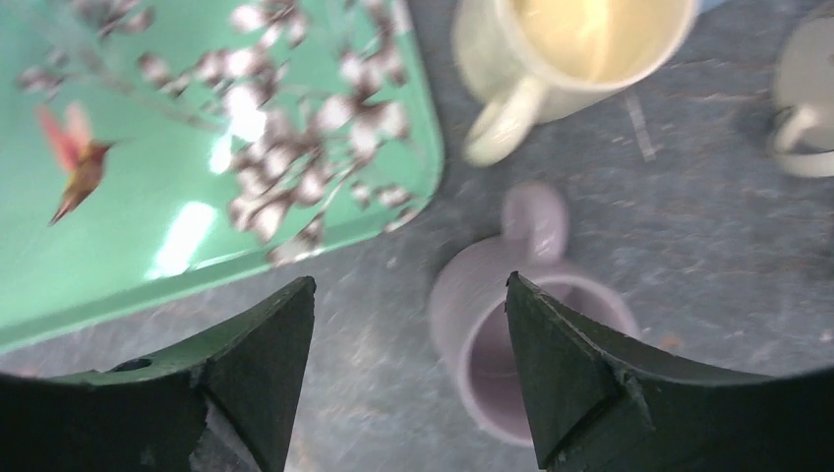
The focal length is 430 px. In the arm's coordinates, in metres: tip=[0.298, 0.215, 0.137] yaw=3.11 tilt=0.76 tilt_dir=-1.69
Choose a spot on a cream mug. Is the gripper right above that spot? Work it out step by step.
Cream mug: pixel (804, 83)
Spot straight below the gripper: (395, 237)
Offset right in the picture: about 0.253 m
Offset up in the picture: about 0.097 m
Picture right, in the arm's axes = (cos(yaw), sin(yaw)) = (cos(3.11), sin(3.11)) = (-1.000, 0.032)
Picture up, in the arm's axes = (-sin(yaw), cos(yaw)) = (-0.032, -1.000)
Move = offset right * picture right + offset up * picture up = 0.253 * (-1.000, 0.032) + 0.097 * (-0.032, -1.000) = (-0.256, -0.089) m
Goal = tip + move = (0.298, 0.215) + (-0.256, -0.089) = (0.042, 0.126) m
Length of the move = sqrt((-0.256)^2 + (-0.089)^2) = 0.271 m
Lined up (within 0.02 m)? 0.271 >= 0.02, so no
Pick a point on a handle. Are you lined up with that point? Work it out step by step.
Handle: pixel (505, 122)
Spot straight below the gripper: (395, 237)
Offset right in the picture: about 0.049 m
Offset up in the picture: about 0.064 m
Picture right, in the arm's axes = (cos(yaw), sin(yaw)) = (cos(3.11), sin(3.11)) = (-1.000, 0.032)
Picture up, in the arm's axes = (-sin(yaw), cos(yaw)) = (-0.032, -1.000)
Move = offset right * picture right + offset up * picture up = 0.049 * (-1.000, 0.032) + 0.064 * (-0.032, -1.000) = (-0.051, -0.062) m
Goal = tip + move = (0.298, 0.215) + (-0.051, -0.062) = (0.247, 0.153) m
Length of the move = sqrt((-0.051)^2 + (-0.062)^2) = 0.080 m
Lined up (within 0.02 m)? 0.080 >= 0.02, so no
